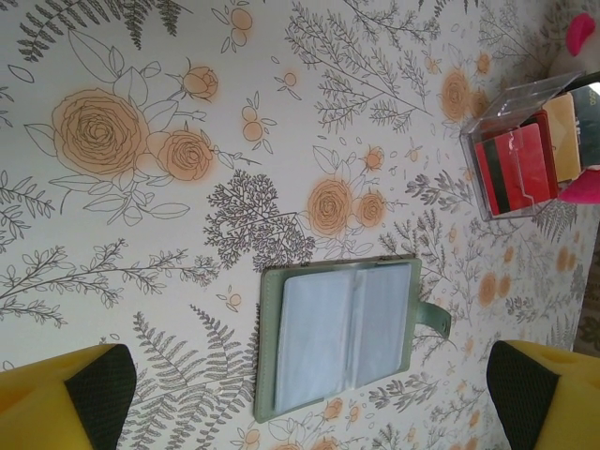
**Question:** Measure how far the grey-green cover @ <270, 347> is from the gripper's fingertips. Reply in plain English.
**Answer:** The distance separating the grey-green cover @ <270, 347> from the fingertips is 154 mm.

